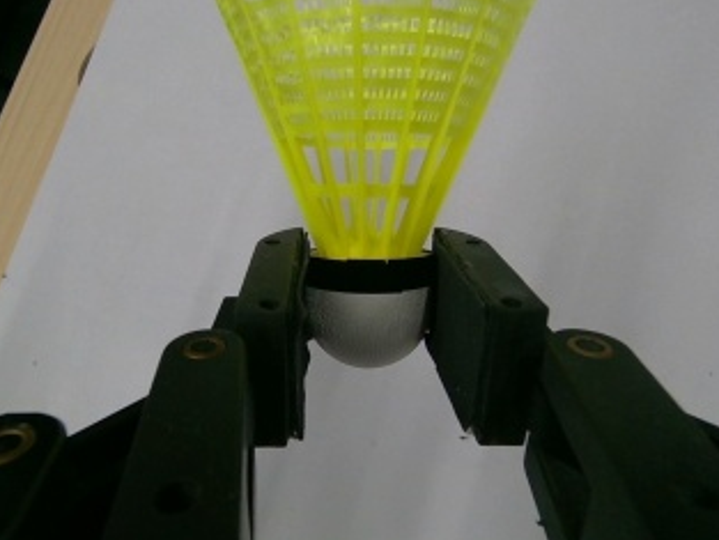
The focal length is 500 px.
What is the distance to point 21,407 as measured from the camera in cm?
25.1

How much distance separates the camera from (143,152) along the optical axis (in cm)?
26.5

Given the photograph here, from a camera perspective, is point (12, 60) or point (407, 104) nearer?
point (407, 104)

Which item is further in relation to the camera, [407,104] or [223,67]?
[223,67]

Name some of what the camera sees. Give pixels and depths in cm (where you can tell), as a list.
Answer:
- white table sheet (653, 168): 19.1 cm
- yellow plastic mesh shuttlecock (375, 122)

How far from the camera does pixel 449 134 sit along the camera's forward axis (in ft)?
0.26

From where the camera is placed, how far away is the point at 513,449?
0.602 ft

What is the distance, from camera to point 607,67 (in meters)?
0.20

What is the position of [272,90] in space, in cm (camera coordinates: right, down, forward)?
(-1.3, -2.6, 7.3)

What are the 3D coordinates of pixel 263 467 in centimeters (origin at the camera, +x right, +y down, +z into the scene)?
(-4.1, 8.4, 20.9)

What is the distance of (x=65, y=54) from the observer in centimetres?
33.3

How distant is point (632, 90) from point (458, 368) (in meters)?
0.17

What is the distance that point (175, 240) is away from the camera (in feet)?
0.81

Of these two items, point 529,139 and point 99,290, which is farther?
point 99,290

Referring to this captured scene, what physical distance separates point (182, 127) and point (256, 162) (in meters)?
0.05

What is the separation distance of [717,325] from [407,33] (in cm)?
16.5

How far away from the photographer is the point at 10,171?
1.067 feet

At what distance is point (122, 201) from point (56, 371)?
95mm
